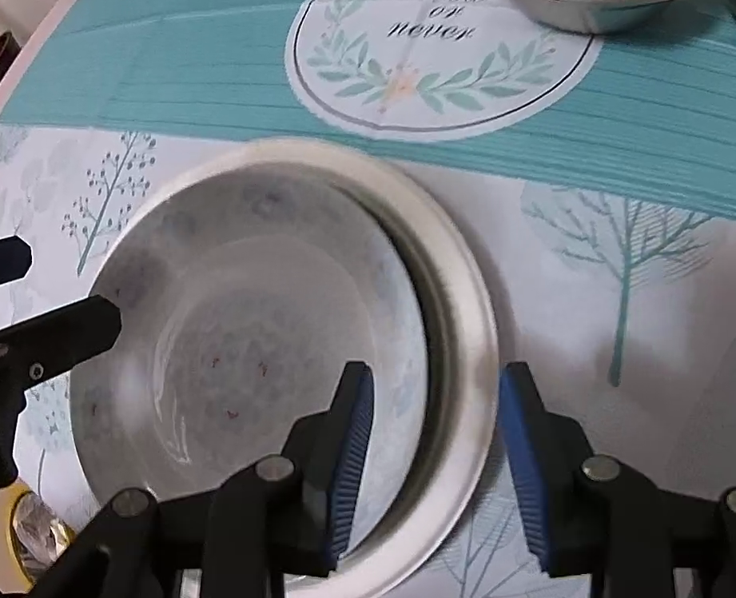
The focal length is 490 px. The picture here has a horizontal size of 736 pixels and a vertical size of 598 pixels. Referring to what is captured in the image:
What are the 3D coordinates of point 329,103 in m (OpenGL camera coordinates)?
(-0.024, 0.109, -0.259)

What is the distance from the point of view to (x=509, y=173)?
215 millimetres

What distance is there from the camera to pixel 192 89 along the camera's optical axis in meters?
0.302

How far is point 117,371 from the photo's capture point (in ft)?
0.737

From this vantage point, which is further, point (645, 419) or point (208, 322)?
point (208, 322)

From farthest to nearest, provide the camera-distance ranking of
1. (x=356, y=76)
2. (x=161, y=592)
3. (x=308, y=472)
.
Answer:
(x=356, y=76) > (x=308, y=472) > (x=161, y=592)

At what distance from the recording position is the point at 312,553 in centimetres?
7.2

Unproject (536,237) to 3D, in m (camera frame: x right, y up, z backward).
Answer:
(0.073, 0.026, -0.202)

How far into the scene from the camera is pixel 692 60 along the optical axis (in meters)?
0.201

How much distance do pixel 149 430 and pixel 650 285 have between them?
0.783ft

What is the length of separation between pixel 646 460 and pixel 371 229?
0.464 feet

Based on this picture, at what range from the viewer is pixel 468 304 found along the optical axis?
18.5 cm

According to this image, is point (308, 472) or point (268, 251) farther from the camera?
point (268, 251)

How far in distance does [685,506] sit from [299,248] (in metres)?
0.179

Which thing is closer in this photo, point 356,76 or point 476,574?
point 476,574

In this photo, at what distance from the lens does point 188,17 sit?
0.338m

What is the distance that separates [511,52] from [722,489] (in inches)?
9.54

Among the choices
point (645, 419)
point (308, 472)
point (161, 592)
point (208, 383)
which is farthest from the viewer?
point (208, 383)

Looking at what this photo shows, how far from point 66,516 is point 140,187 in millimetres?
213

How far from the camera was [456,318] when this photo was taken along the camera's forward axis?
0.185m

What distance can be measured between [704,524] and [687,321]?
0.135 m

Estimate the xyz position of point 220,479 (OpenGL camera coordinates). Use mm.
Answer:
(-66, -80, -200)

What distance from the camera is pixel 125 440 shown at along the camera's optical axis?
21.2cm
